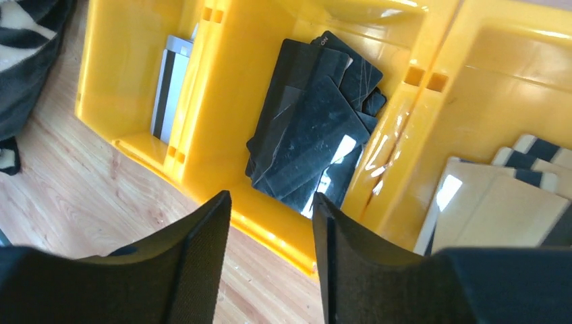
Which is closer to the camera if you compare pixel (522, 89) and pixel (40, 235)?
Pixel (522, 89).
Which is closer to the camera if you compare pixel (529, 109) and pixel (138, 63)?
Pixel (529, 109).
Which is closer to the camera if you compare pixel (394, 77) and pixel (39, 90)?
Pixel (394, 77).
